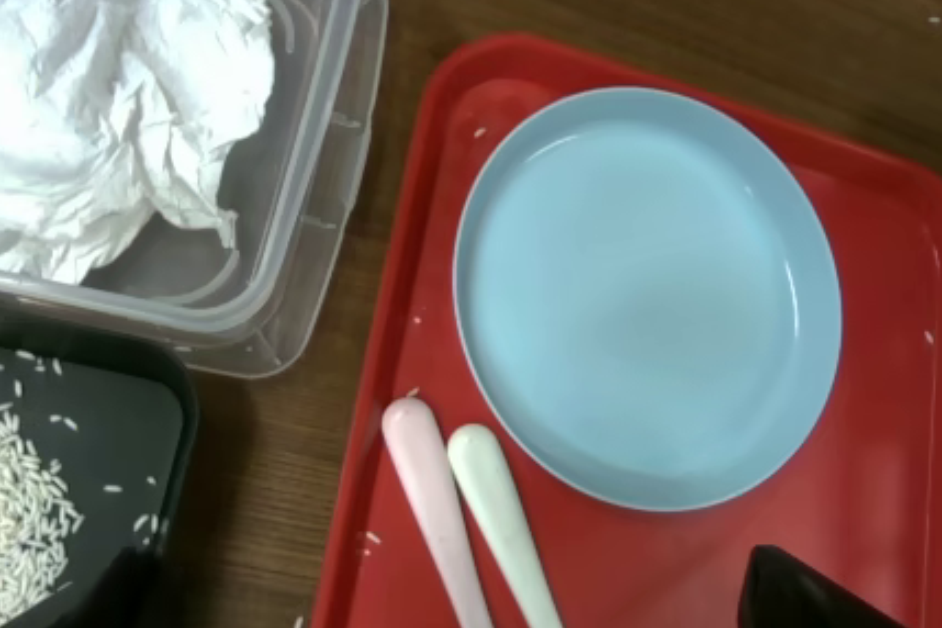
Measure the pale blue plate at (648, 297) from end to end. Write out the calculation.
Real span ≈ 18.5 cm
Edges: (647, 91), (647, 508)
Span in the image = 508 − 91 = 417 px
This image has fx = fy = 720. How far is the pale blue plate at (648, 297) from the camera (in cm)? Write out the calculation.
Depth = focal length × real span / span in the image = 720 × 18.5 / 417 = 31.9 cm
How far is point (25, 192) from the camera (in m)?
0.241
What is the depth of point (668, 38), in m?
0.357
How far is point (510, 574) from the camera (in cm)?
28.6
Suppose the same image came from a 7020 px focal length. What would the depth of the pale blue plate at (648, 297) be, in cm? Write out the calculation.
Depth = focal length × real span / span in the image = 7020 × 18.5 / 417 = 311.4 cm
